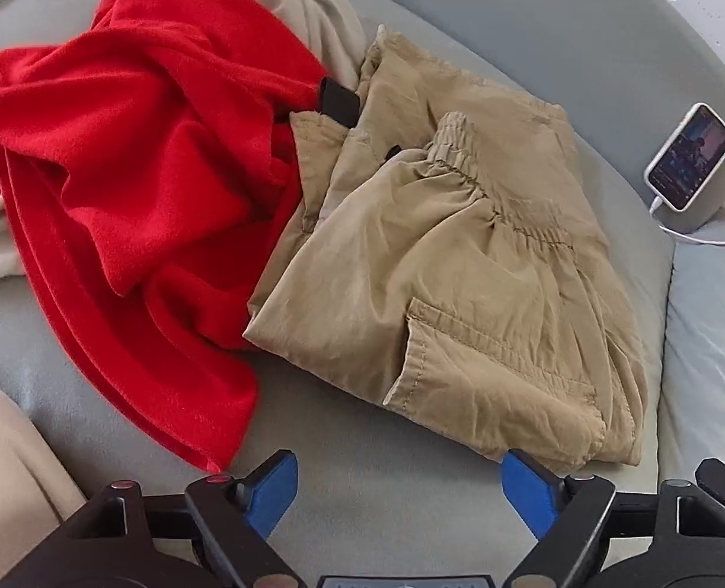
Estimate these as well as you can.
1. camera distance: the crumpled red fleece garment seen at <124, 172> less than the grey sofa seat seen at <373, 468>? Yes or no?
yes
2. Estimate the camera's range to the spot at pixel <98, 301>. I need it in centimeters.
roughly 14.9 centimeters
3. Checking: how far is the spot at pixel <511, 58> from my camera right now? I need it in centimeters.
roughly 51.7 centimeters
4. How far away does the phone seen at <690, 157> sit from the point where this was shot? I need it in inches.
roughly 18.5 inches
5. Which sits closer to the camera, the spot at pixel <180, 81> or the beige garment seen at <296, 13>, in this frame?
the spot at pixel <180, 81>
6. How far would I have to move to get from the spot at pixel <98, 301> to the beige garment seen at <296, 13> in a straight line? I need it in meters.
roughly 0.196 meters
